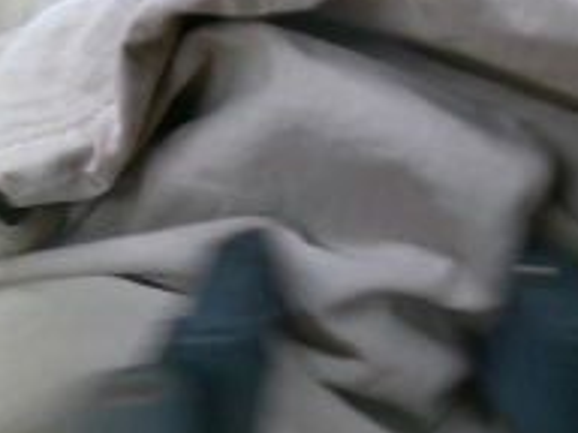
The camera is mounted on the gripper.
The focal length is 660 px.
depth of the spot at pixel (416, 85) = 9.4 centimeters.
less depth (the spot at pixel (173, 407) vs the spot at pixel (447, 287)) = The spot at pixel (173, 407).
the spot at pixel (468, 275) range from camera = 9.0 centimeters.
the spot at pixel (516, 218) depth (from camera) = 8.9 centimeters.
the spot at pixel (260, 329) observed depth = 8.2 centimeters.
